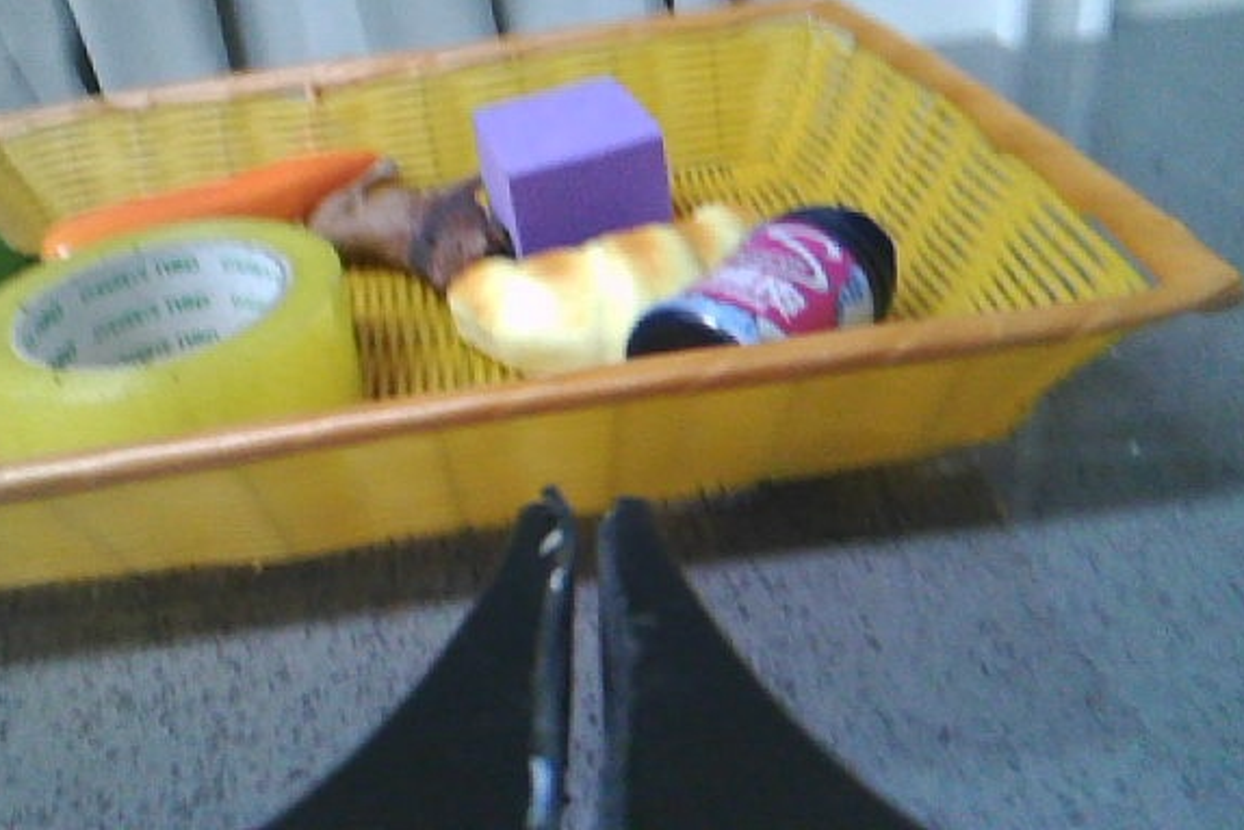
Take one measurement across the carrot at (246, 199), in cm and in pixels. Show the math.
Physical span ≈ 12.7 cm
Edge pixels: (42, 245), (363, 174)
Span in the image = √((363 - 42)² + (245 - 174)²) = 329 px
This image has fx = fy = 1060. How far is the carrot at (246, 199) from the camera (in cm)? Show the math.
Distance = focal length × physical span / span in the image = 1060 × 12.7 / 329 = 40.9 cm
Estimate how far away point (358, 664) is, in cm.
26.7
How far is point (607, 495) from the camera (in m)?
0.28
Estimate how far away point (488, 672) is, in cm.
7.9
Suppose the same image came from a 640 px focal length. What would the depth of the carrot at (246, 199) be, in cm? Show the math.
Distance = focal length × physical span / span in the image = 640 × 12.7 / 329 = 24.7 cm
